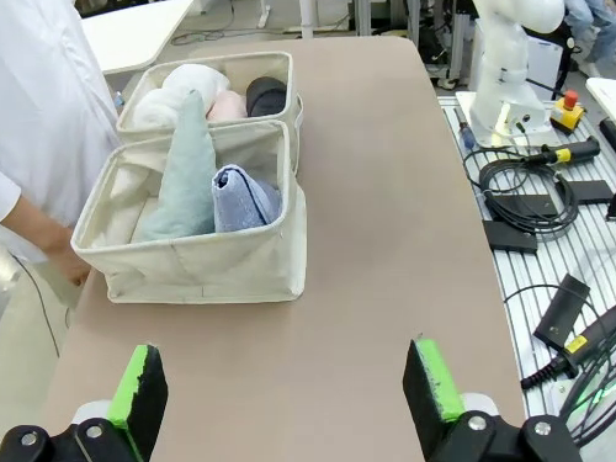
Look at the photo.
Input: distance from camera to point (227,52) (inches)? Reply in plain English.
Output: Estimated at 42.6 inches.
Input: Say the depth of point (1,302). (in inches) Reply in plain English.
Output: Roughly 66.4 inches.
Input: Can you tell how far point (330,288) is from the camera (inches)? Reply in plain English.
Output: The depth is 23.1 inches.
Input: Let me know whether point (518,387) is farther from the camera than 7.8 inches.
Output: Yes.
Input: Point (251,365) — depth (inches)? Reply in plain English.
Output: Looks like 20.4 inches.
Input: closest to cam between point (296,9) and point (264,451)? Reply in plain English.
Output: Point (264,451) is the nearer one.
